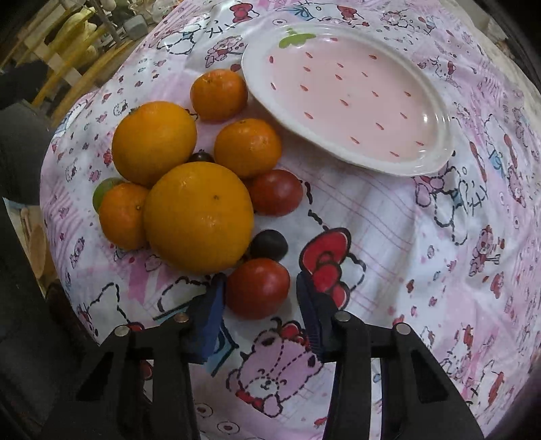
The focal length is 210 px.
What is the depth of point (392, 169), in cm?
10.8
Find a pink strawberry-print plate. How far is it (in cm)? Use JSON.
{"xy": [342, 89], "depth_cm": 15.2}
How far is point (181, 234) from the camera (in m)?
0.09
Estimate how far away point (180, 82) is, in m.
0.15
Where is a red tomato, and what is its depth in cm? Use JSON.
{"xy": [258, 286], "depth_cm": 10.0}
